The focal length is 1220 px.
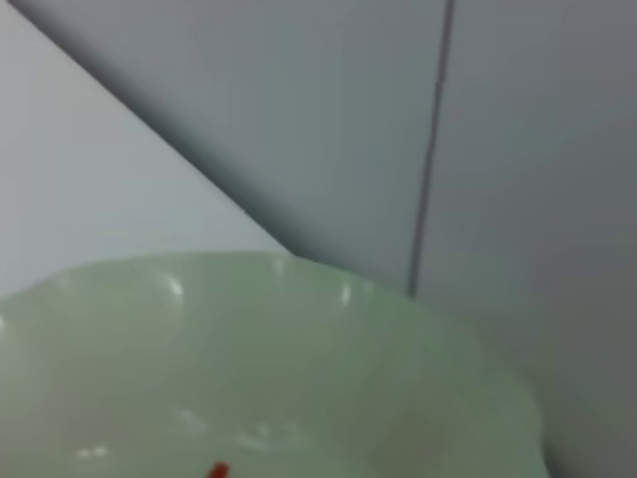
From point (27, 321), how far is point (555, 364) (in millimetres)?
184

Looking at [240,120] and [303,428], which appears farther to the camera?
[240,120]

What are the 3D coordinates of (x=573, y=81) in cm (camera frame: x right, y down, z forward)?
(8.0, -5.0, 38.3)

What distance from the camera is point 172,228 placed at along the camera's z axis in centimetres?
55.7

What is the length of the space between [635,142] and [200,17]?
24.7 cm

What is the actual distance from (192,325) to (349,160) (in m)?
0.111

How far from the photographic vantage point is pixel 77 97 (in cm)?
63.6

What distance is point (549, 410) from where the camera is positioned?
1.478 ft

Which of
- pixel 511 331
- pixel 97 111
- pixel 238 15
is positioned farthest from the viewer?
pixel 97 111

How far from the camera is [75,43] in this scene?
0.671 m

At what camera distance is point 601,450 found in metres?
0.433

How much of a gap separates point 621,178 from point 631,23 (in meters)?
0.050

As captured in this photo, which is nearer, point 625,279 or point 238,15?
point 625,279

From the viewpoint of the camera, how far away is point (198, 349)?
430mm

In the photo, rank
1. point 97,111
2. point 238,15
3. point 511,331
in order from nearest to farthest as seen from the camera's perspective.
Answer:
point 511,331 → point 238,15 → point 97,111

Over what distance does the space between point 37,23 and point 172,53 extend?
0.143m

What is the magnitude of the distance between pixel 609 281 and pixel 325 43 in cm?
15.5

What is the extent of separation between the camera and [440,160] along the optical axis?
45.2 centimetres

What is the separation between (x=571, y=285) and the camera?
41.7cm

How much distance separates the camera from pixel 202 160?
0.602 m

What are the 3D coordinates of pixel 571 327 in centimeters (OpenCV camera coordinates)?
(8.9, 3.1, 42.5)

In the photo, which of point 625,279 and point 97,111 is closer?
point 625,279

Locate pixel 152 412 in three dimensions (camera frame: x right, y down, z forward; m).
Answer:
(-0.057, 0.060, 0.429)
